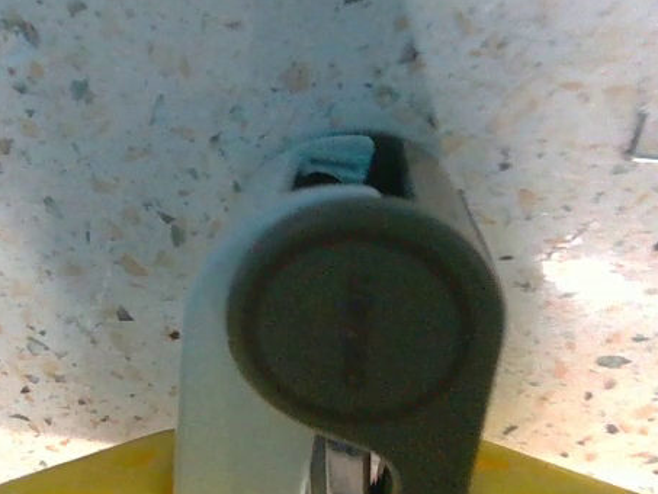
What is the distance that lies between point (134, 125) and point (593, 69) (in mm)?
56

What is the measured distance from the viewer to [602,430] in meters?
0.094

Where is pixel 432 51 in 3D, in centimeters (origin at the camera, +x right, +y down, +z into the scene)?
(1.2, -2.3, 6.7)

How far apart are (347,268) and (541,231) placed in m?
0.037

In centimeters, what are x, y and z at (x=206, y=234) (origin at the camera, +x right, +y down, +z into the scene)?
(-1.7, -0.2, 7.8)

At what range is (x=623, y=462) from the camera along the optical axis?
97 millimetres

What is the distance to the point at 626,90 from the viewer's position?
2.72 inches

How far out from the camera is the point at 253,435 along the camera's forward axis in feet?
0.212

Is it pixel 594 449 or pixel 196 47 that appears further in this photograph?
pixel 594 449

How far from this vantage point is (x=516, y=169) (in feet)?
0.241

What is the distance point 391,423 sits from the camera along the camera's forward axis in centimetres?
5.9

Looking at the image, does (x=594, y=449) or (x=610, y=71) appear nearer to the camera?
(x=610, y=71)

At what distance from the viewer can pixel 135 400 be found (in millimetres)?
92

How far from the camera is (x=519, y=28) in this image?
0.066 m

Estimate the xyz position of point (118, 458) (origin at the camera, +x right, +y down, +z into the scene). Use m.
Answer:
(-0.029, 0.029, 0.076)

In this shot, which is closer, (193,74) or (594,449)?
(193,74)

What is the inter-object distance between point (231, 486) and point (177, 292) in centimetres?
2.9

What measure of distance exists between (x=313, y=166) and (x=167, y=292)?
0.031m

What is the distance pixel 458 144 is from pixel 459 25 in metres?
0.014

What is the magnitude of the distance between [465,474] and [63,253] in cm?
6.1

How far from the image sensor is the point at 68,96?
0.069m
